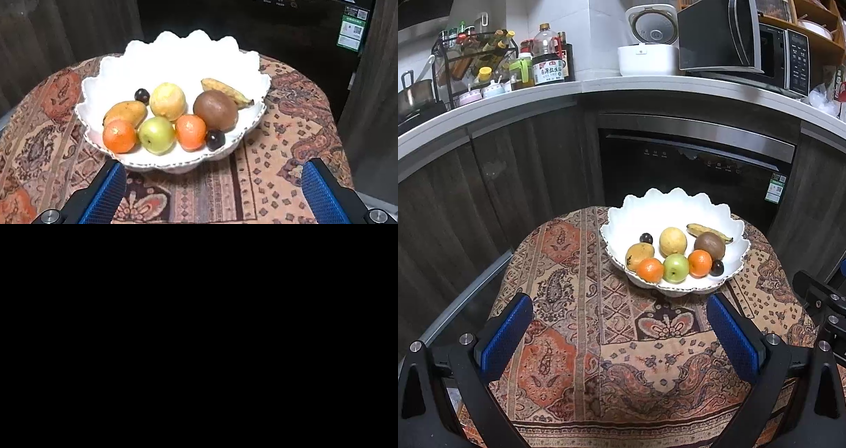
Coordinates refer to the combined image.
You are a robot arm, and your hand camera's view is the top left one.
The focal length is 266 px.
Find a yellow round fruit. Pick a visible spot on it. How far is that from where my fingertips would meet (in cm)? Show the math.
Where the fingertips would meet: at (215, 162), depth ≈ 12.9 cm
Yellow round fruit: at (167, 99), depth ≈ 37.0 cm
Forward = object depth − fingertip depth = 37.0 − 12.9 = 24.1 cm
Right of the fingertips ≈ -6.5 cm
Down from the fingertips ≈ -2.2 cm
Straight-line distance = √(forward² + right² + down²) = √(24.1² + (-6.5)² + (-2.2)²) = 25.1 cm
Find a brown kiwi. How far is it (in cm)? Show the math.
Position in the image: (215, 110)
Edges: (201, 93), (233, 128)
Span in pixels = √((233 − 201)² + (128 − 93)²) = 47 px
Real span ≈ 6.6 cm
Depth = focal length × real span ÷ span in pixels = 266 × 6.6 ÷ 47 = 37.4 cm
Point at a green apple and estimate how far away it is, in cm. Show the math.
Position in the image: (158, 135)
Edges: (151, 118), (163, 154)
Span in pixels = √((163 − 151)² + (154 − 118)²) = 38 px
Real span ≈ 5.0 cm
Depth = focal length × real span ÷ span in pixels = 266 × 5.0 ÷ 38 = 35.0 cm
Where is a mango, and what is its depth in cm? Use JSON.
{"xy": [125, 114], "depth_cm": 36.9}
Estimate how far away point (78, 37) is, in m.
0.629
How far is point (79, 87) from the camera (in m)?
0.485
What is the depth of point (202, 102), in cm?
36.2
